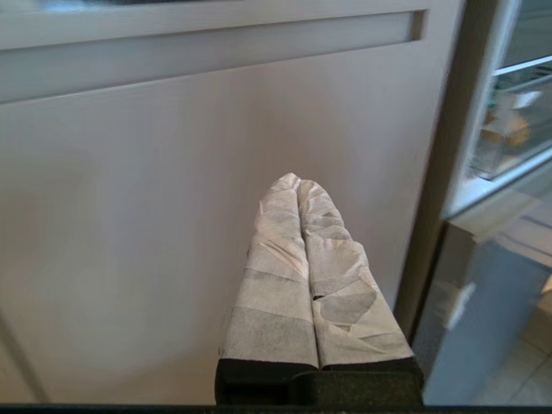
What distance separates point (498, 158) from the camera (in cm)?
60.6

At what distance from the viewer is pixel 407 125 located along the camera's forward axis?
1.551 feet

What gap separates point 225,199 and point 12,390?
235mm

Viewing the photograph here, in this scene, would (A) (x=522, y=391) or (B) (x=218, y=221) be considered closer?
(B) (x=218, y=221)

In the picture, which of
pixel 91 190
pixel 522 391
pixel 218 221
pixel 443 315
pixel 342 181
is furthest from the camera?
pixel 522 391

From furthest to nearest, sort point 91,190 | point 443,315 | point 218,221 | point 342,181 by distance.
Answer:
1. point 443,315
2. point 342,181
3. point 218,221
4. point 91,190

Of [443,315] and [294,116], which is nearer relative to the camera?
[294,116]

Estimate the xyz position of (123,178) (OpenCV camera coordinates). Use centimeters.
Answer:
(-11.4, -2.1, 27.7)

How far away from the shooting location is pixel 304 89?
0.347 meters

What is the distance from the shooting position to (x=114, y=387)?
36.1 centimetres

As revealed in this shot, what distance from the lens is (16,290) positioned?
26.5 cm

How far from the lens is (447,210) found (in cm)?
60.7

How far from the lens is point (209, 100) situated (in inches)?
11.56

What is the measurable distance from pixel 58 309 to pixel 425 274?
57.6 cm

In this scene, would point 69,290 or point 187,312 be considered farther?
point 187,312

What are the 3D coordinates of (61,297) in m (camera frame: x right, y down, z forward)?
(-0.168, 0.071, 0.288)

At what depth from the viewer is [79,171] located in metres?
0.256

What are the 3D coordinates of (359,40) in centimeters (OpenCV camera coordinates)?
(8.2, -16.4, 37.7)

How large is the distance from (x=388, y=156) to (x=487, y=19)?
19.6 centimetres

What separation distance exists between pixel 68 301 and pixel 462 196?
0.579 meters

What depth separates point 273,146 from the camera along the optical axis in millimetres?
353

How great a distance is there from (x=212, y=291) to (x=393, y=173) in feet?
0.913

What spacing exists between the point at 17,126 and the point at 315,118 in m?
0.247
